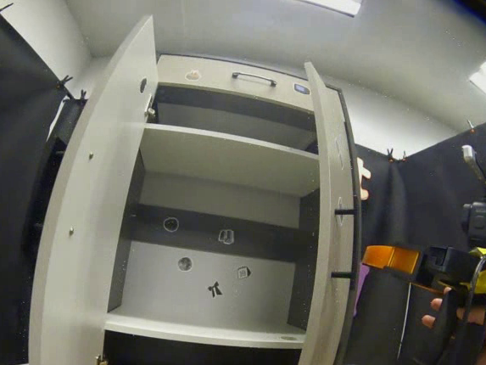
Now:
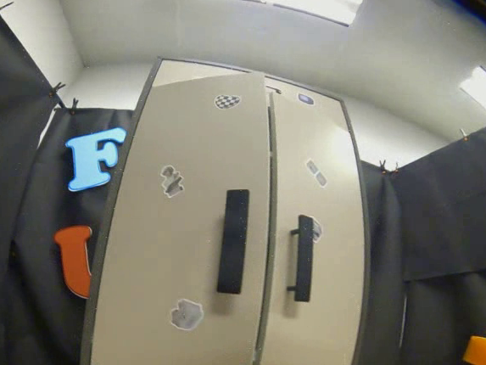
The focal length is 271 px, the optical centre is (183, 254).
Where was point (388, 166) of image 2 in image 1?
[396, 155]
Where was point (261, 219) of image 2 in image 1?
moved
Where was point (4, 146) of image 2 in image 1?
[15, 139]
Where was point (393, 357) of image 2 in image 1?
[393, 350]
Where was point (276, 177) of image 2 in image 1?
moved
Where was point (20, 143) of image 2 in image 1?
[30, 135]
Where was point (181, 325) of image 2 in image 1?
moved
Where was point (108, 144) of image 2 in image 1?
hidden
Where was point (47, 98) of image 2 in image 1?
[55, 90]
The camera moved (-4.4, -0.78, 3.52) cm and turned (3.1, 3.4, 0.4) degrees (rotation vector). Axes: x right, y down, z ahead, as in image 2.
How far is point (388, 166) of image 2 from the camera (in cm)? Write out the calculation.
In image 1: (396, 155)
Lens distortion: too large to triangulate
Depth by eye ~ 105.2 cm
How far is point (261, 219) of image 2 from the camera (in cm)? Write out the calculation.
In image 1: it moved, so can't triangulate
Depth by eye ~ 32.7 cm
